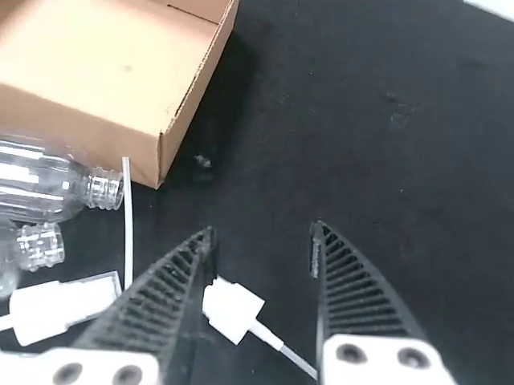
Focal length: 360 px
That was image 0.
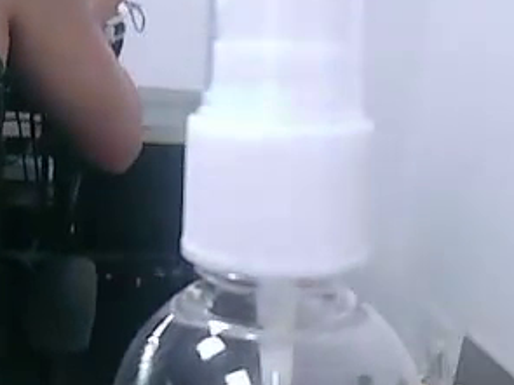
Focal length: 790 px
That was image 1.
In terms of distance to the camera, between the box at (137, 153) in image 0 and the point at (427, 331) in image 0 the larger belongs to the point at (427, 331) in image 0.
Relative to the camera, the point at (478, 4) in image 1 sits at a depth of 57.6 in.
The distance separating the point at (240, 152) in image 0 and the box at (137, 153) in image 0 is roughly 2.8 in.
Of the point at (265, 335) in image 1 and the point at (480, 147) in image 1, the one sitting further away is the point at (480, 147) in image 1.
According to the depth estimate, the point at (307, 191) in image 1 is 3.8 in from the camera.
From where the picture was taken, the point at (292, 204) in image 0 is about 8.2 in away.
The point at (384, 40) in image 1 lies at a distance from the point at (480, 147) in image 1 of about 14.9 in.
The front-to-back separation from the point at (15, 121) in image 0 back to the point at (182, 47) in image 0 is 3.1 in.
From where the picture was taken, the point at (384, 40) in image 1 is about 67.8 in away.
